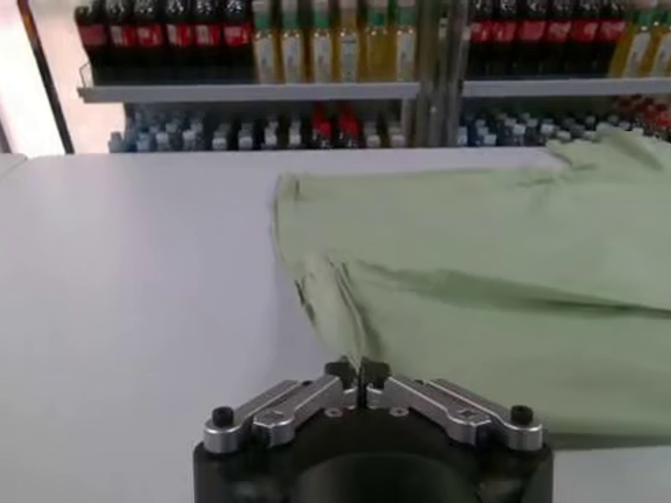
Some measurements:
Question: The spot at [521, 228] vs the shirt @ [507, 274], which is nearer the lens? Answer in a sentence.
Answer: In the comparison between the spot at [521, 228] and the shirt @ [507, 274], the closer to the camera is the shirt @ [507, 274].

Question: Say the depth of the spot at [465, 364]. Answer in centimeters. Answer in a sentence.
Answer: The depth of the spot at [465, 364] is 26.8 centimeters.

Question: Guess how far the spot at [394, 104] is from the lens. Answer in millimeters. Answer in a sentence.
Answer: From the lens, the spot at [394, 104] is about 1434 millimeters away.

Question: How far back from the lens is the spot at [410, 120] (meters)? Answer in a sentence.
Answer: The distance from the camera to the spot at [410, 120] is 1.359 meters.

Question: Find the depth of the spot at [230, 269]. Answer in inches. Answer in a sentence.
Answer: From where the picture was taken, the spot at [230, 269] is about 13.6 inches away.

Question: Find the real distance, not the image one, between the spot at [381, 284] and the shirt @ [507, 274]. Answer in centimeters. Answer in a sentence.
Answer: Measured point to point, the spot at [381, 284] and the shirt @ [507, 274] are 9.5 centimeters apart.

